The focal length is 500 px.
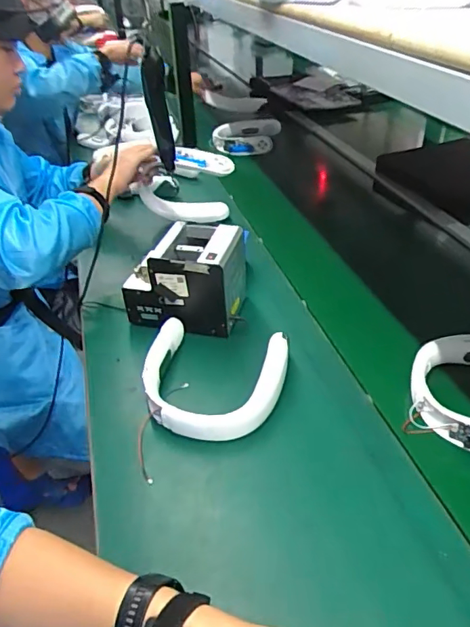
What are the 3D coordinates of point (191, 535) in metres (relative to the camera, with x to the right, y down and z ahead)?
(-0.049, 0.253, 0.565)

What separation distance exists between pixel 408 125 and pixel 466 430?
164.4 cm

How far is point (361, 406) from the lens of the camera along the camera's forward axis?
0.708m

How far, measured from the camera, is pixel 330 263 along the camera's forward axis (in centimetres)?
109.8

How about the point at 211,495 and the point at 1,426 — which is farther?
the point at 1,426

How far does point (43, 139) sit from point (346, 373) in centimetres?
124.7

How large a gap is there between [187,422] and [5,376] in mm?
537

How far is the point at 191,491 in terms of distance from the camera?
1.994 feet

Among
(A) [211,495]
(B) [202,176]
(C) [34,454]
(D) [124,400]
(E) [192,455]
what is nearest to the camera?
(A) [211,495]

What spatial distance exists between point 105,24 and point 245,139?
1.517 meters

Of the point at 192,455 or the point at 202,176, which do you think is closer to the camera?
the point at 192,455

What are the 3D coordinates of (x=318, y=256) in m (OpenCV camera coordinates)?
(0.189, -0.128, 1.121)

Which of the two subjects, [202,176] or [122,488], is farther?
[202,176]

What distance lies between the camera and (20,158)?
114.7cm

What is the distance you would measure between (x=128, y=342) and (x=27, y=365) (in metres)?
0.309

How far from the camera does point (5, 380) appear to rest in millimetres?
1019

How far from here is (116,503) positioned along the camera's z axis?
604 millimetres

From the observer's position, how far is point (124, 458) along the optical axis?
65.7cm

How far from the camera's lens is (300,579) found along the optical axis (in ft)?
1.771

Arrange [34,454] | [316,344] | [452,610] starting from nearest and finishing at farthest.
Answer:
[452,610] → [316,344] → [34,454]

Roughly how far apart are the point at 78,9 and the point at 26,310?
6.805 feet

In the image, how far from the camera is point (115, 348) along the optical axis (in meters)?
0.833

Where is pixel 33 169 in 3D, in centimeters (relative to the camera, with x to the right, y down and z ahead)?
(-47.5, -33.9, 117.1)
